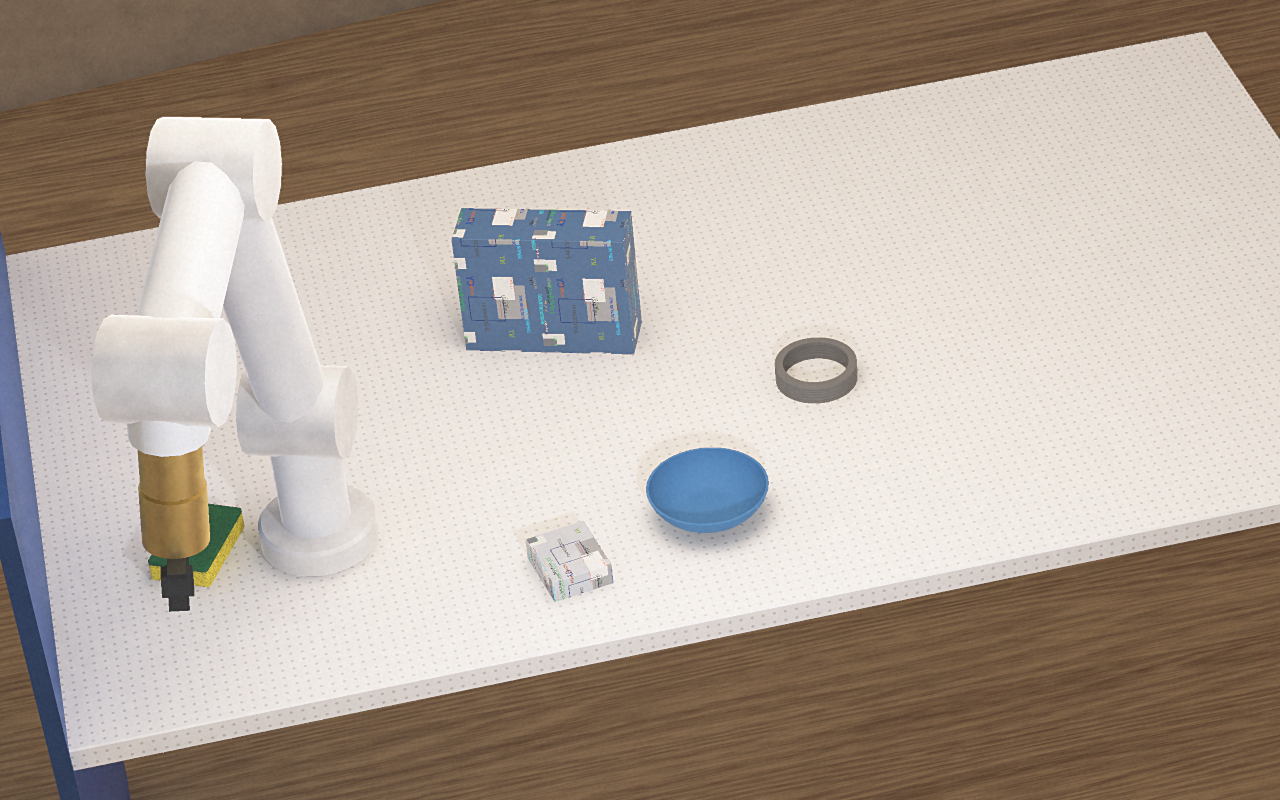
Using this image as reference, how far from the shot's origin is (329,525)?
148.17 inches

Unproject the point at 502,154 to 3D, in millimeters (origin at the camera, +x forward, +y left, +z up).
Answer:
(6054, 241, 431)

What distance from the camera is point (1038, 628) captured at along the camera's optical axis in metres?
4.965

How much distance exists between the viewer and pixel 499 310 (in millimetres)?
4033

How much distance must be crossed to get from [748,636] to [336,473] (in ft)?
4.520

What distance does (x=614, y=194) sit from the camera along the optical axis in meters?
4.313

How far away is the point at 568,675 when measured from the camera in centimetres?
496.3

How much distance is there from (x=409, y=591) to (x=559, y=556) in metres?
0.168

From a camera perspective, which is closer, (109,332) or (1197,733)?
(109,332)

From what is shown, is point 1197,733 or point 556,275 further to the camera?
point 1197,733

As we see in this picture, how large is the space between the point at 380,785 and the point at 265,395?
1.305 metres

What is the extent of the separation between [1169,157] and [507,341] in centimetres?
87.5

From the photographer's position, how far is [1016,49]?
619.4 cm

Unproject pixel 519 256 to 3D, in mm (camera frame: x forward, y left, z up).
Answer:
(3980, 139, 166)

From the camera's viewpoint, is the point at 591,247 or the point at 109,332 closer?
the point at 109,332

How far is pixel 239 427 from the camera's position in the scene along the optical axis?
3.673m

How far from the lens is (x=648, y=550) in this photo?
12.343ft

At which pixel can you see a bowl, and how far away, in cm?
[707, 489], 383.1 cm
